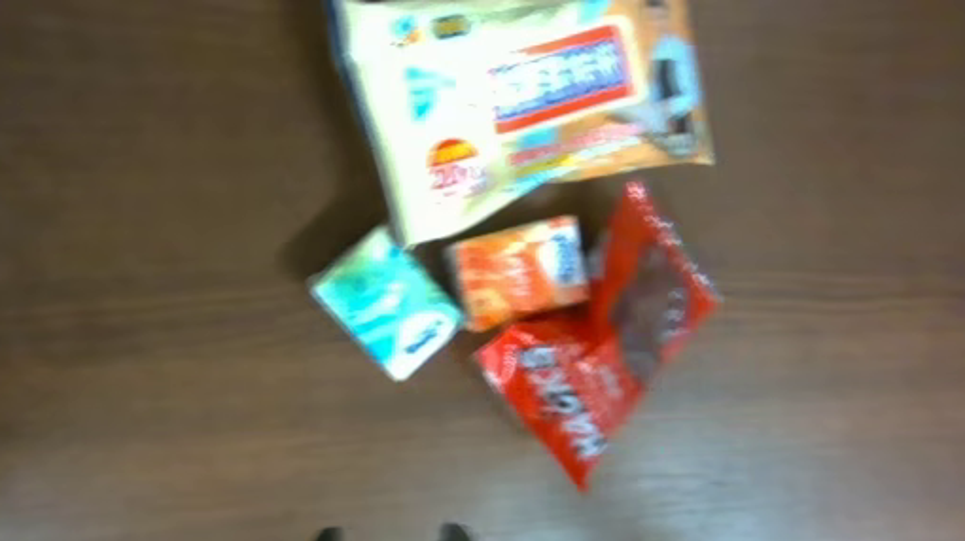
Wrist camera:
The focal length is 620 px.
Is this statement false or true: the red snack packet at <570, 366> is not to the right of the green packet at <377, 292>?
false
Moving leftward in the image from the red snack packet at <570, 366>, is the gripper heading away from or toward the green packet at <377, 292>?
toward
